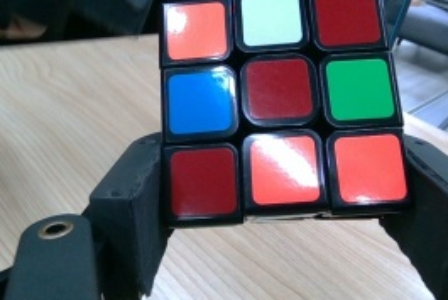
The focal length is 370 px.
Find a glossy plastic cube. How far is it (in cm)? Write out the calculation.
Location: (279, 97)
Endpoints: (162, 112), (397, 98)
Apparent span = sqrt((397 - 162)^2 + (112 - 98)^2) = 235 px
Actual span: about 5.6 cm
Distance from the camera = focal length * actual span / apparent span = 370 * 5.6 / 235 = 8.8 cm
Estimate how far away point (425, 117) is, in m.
2.08
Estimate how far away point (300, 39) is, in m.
0.09
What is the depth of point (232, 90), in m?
0.09
